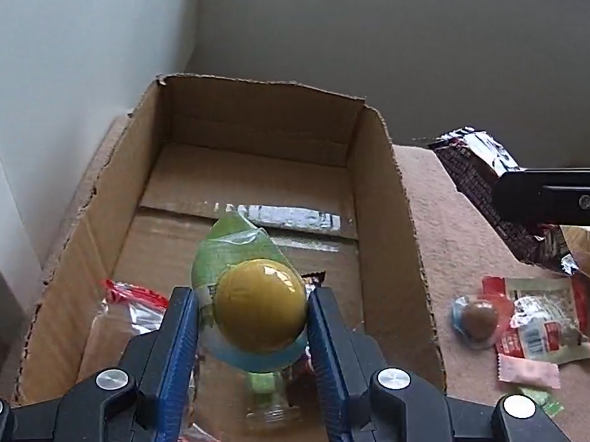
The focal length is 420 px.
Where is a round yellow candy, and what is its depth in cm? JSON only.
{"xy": [258, 296], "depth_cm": 11.4}
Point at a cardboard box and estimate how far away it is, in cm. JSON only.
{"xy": [300, 159], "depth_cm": 34.3}
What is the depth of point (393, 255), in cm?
23.1
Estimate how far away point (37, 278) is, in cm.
23.7
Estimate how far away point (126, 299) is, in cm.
19.6
